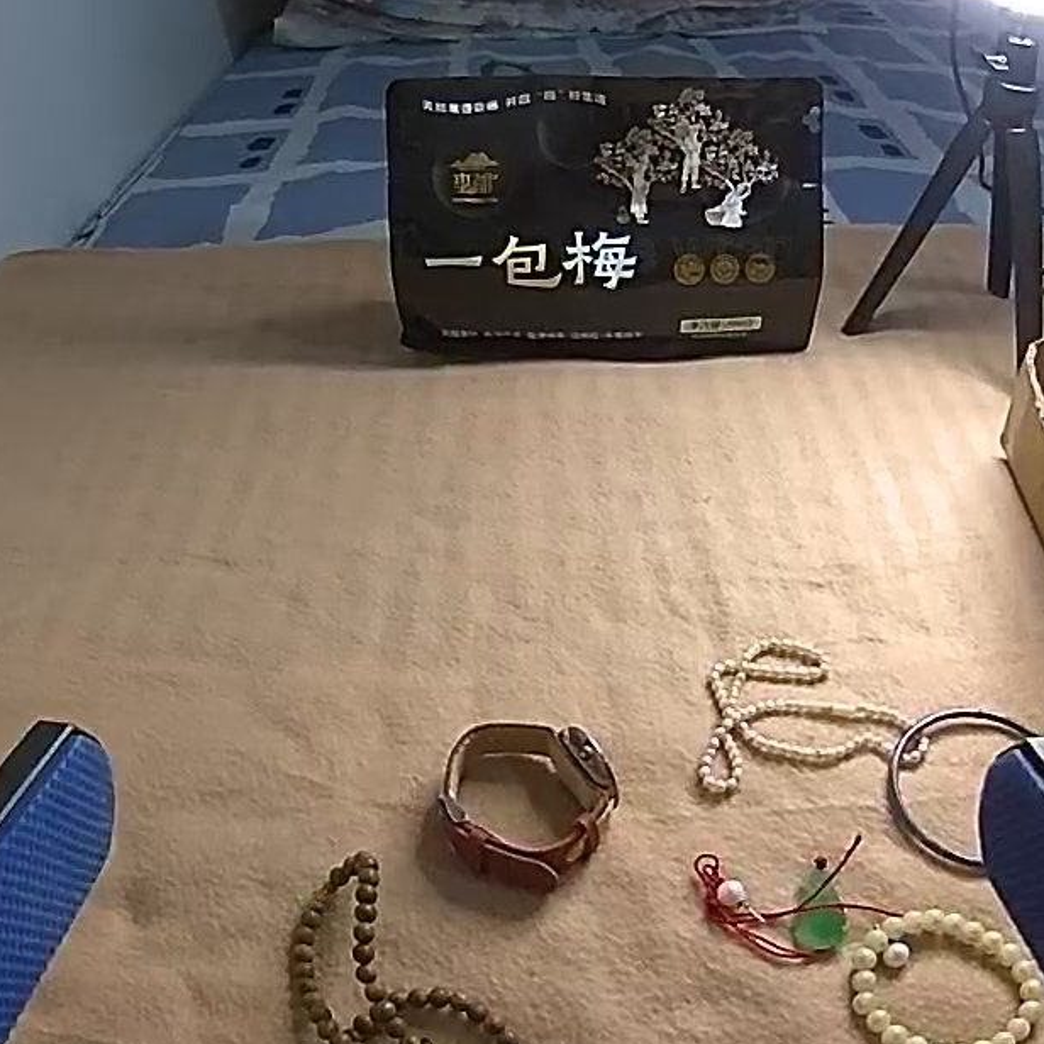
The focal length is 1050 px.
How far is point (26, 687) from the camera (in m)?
0.383
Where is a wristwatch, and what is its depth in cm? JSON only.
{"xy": [499, 858], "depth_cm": 31.5}
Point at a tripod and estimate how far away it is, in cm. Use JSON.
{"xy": [1007, 117], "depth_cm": 50.6}
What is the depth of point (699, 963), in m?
0.293
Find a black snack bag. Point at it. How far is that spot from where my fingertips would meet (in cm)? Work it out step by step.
Where the fingertips would meet: pixel (534, 712), depth ≈ 13.1 cm
Black snack bag: pixel (594, 216), depth ≈ 54.5 cm
Ahead = object depth − fingertip depth = 54.5 − 13.1 = 41.4 cm
Right of the fingertips ≈ 3.1 cm
Down from the fingertips ≈ -15.3 cm
Straight-line distance = √(ahead² + right² + down²) = √(41.4² + 3.1² + (-15.3)²) = 44.2 cm
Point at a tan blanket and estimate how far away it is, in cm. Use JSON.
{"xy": [178, 507], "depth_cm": 47.5}
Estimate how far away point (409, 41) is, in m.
1.191
